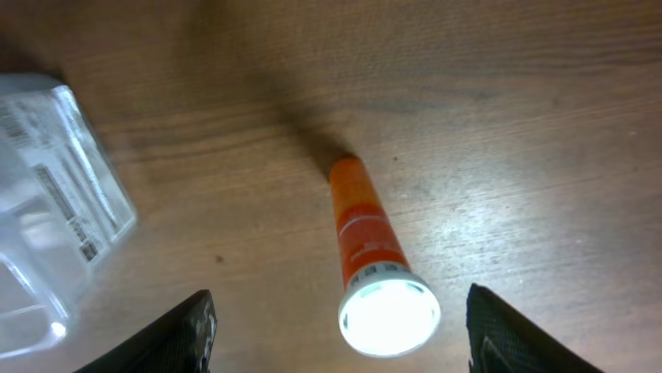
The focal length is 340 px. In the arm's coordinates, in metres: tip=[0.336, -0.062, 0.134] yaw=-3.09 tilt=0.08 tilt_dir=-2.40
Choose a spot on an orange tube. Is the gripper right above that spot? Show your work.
Orange tube: at (361, 228)
Where the gripper would land: (315, 157)
Gap right in the image ≈ 0.018 m
Gap up in the image ≈ -0.004 m
Image right, in the arm's axes = (cos(yaw), sin(yaw)) = (cos(-3.09), sin(-3.09)) = (-0.999, -0.052)
Image up, in the arm's axes = (-sin(yaw), cos(yaw)) = (0.052, -0.999)
Move = gap right * image right + gap up * image up = 0.018 * (-0.999, -0.052) + (-0.004) * (0.052, -0.999) = (-0.018, 0.003) m
Target = tip + move = (0.336, -0.062) + (-0.018, 0.003) = (0.318, -0.059) m
Length of the move = sqrt((-0.018)^2 + 0.003^2) = 0.018 m
Lined up (within 0.02 m)? 0.018 < 0.02, so yes
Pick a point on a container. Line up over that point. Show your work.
Container: at (52, 207)
Where the gripper would land: (315, 157)
Gap right in the image ≈ -0.132 m
Gap up in the image ≈ -0.003 m
Image right, in the arm's axes = (cos(yaw), sin(yaw)) = (cos(-3.09), sin(-3.09)) = (-0.999, -0.052)
Image up, in the arm's axes = (-sin(yaw), cos(yaw)) = (0.052, -0.999)
Move = gap right * image right + gap up * image up = -0.132 * (-0.999, -0.052) + (-0.003) * (0.052, -0.999) = (0.132, 0.010) m
Target = tip + move = (0.336, -0.062) + (0.132, 0.010) = (0.468, -0.052) m
Length of the move = sqrt(0.132^2 + 0.010^2) = 0.132 m
Lined up already (within 0.02 m)? 0.132 >= 0.02, so no
